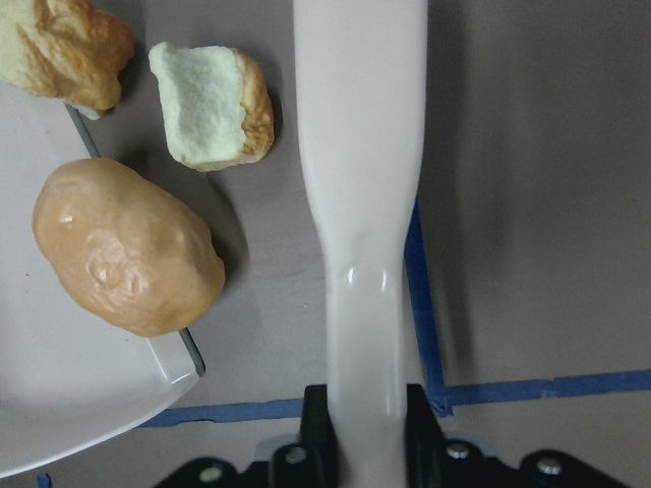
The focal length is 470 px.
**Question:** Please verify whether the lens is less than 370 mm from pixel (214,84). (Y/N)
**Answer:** Y

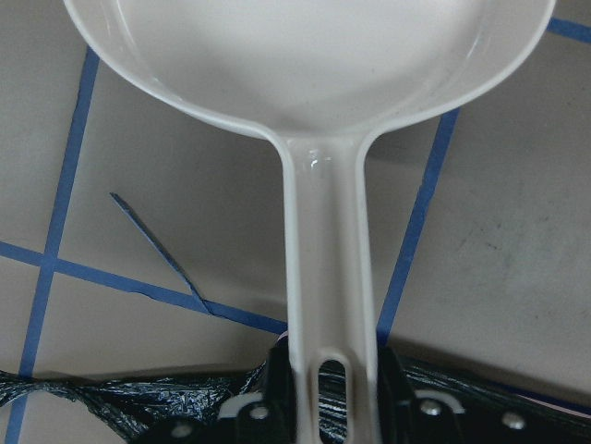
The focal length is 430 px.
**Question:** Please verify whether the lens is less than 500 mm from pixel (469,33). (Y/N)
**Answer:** Y

